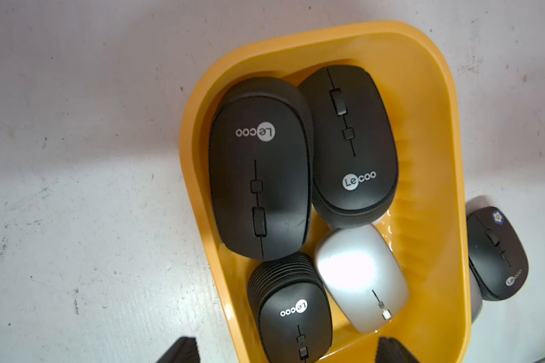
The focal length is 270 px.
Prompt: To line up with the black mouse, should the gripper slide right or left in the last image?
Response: right

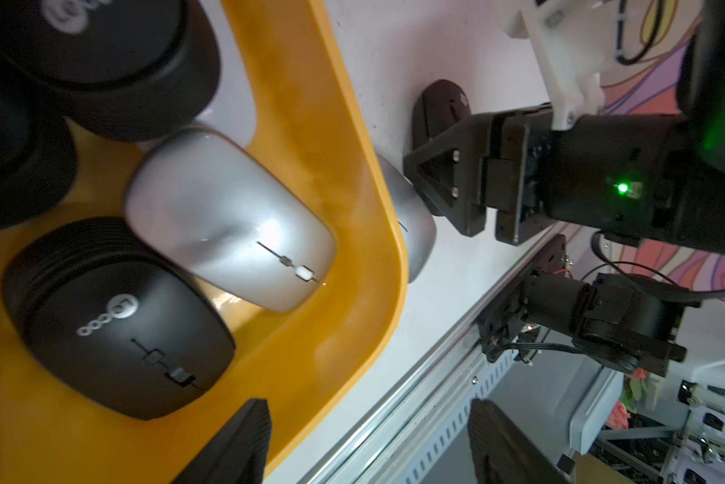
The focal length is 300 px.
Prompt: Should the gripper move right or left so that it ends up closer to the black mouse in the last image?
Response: left

